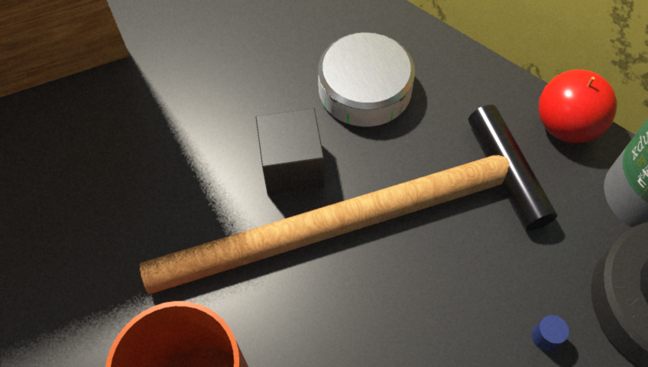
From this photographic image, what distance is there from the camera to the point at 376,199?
515 mm

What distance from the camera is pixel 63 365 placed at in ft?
1.575

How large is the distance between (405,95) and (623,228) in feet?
0.684

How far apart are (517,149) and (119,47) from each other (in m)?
0.369

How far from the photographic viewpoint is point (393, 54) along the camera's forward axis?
1.880 ft

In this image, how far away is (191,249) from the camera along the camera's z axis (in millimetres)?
498

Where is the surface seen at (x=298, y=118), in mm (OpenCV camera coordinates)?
(-21, -52, 525)

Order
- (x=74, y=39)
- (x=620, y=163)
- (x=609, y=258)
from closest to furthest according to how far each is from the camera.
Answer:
(x=609, y=258) < (x=620, y=163) < (x=74, y=39)

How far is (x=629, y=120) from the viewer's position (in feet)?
3.101

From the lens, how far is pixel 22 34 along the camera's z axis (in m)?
0.547

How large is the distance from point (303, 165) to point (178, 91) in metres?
0.163

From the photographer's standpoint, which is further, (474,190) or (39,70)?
(39,70)

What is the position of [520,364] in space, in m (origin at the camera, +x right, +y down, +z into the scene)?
(0.145, 0.133, 0.477)

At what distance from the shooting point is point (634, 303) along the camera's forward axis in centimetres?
46.2

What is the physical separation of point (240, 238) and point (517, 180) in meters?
0.226

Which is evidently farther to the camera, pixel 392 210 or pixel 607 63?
pixel 607 63

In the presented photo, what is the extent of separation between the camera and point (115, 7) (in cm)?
65.0
